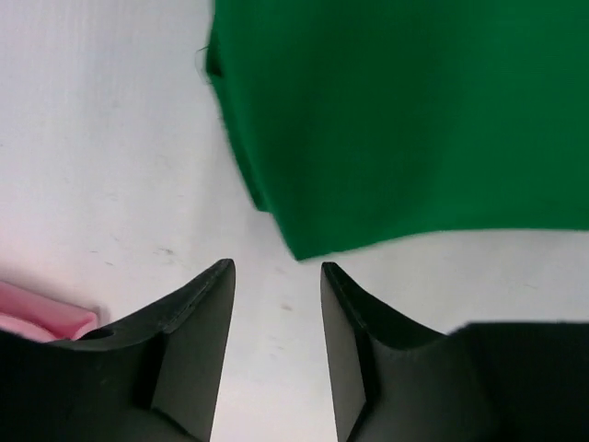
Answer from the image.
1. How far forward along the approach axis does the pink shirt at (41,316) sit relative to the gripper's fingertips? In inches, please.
0.9 inches
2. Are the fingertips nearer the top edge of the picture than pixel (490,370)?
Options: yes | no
yes
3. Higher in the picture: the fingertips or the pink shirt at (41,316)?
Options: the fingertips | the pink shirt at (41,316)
the fingertips
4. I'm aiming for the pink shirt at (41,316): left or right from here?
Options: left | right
left
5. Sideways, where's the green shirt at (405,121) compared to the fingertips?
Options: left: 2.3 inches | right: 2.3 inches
right: 2.3 inches
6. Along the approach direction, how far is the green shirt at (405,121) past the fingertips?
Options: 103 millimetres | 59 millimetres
59 millimetres
